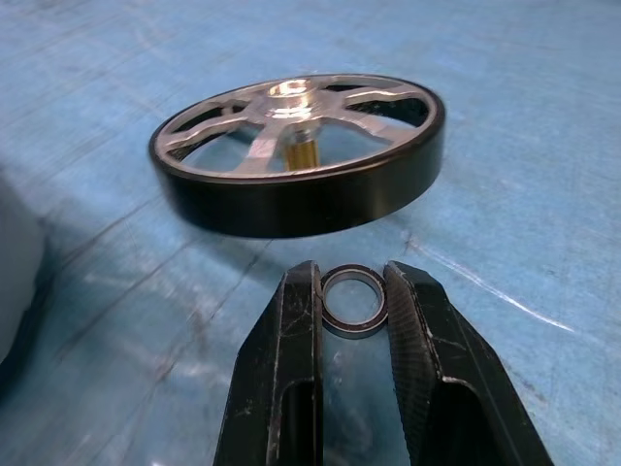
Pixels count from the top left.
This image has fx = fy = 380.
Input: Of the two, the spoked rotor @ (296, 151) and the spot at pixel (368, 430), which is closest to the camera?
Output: The spot at pixel (368, 430)
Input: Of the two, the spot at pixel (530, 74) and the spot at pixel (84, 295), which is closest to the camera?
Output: The spot at pixel (84, 295)
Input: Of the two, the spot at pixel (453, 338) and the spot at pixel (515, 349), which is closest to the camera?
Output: The spot at pixel (453, 338)
